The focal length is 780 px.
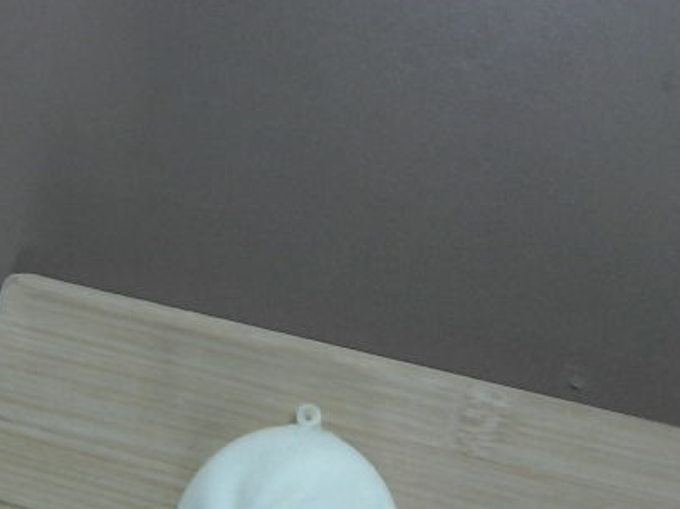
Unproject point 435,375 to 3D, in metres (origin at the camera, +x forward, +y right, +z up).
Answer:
(0.226, 0.027, -0.034)

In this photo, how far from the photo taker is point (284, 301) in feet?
0.791

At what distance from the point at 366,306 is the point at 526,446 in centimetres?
5.9

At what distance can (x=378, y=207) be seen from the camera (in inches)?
9.56

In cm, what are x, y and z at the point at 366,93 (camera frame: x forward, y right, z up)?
(24.4, 0.8, 5.1)

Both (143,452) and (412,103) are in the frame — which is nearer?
(143,452)

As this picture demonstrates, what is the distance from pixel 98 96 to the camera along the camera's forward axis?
0.241 meters

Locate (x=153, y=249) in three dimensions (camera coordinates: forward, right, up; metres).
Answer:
(0.241, -0.059, 0.001)

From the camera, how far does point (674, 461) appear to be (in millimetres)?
225

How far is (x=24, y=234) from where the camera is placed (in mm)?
240

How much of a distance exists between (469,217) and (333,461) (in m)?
0.087

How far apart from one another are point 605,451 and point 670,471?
0.018 meters

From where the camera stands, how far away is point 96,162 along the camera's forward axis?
0.790ft

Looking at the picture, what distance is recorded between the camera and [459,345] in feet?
0.794

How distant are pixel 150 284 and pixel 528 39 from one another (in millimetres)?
141

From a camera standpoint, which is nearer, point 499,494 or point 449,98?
point 499,494

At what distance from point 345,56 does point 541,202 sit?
0.076 metres

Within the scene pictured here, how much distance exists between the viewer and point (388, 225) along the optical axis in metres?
0.243

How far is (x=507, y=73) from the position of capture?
0.245 meters

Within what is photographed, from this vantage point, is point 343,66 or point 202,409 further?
point 343,66

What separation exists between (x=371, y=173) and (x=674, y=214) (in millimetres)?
92
